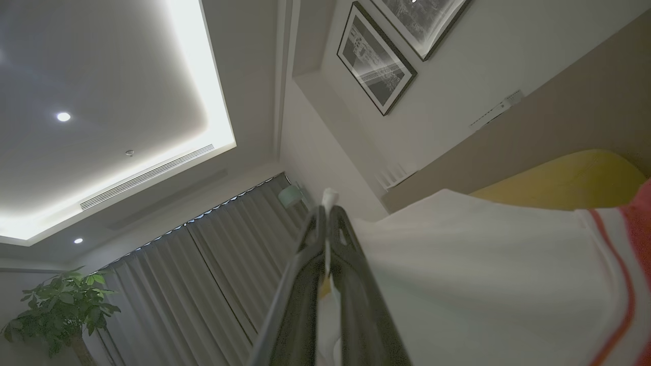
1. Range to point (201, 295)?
around 313 centimeters
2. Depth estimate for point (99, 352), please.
around 263 centimeters
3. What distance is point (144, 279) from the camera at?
around 306 centimeters
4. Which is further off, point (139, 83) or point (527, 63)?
point (139, 83)
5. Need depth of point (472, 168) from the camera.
around 111 centimeters
